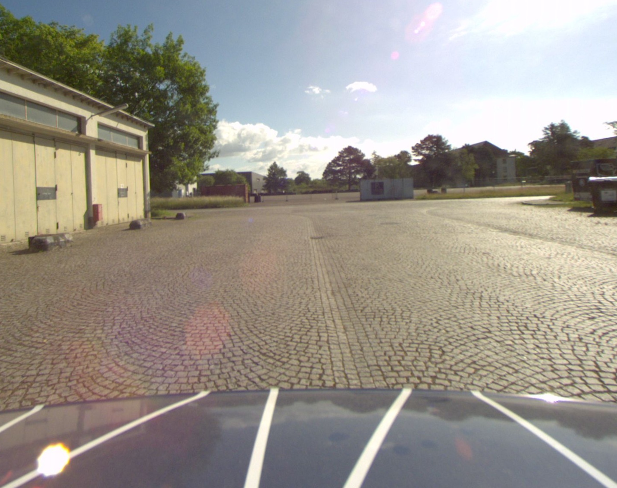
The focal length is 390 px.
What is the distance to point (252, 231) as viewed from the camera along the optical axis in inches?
620

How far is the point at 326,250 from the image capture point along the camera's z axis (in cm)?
1101

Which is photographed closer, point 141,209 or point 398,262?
point 398,262

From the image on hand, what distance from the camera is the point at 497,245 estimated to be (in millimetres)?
10793

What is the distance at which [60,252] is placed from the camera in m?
10.5

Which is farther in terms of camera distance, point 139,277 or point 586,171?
point 586,171

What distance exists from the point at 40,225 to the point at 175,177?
1159 centimetres

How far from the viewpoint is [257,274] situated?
7926mm

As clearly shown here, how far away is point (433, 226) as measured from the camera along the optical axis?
15639mm

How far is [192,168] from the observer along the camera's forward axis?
25.7 metres

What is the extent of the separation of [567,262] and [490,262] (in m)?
1.58

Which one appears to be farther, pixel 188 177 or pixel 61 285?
pixel 188 177

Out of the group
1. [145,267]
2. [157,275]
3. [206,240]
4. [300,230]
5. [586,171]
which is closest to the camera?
[157,275]

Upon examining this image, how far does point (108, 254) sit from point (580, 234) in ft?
44.4

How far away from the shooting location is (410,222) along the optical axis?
17343 millimetres

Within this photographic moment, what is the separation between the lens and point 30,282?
7239 millimetres

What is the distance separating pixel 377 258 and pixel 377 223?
26.1 feet

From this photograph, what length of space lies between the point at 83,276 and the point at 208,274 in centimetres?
253

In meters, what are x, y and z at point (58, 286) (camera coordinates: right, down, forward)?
(-4.64, 0.77, 7.00)

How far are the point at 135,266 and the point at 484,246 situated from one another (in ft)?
28.4

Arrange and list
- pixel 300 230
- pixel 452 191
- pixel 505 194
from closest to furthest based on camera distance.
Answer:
1. pixel 300 230
2. pixel 505 194
3. pixel 452 191

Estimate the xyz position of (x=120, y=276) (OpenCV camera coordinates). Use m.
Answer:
(-3.86, 0.64, 7.81)

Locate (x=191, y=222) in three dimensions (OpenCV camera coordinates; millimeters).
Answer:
(-6228, -1130, 20036)
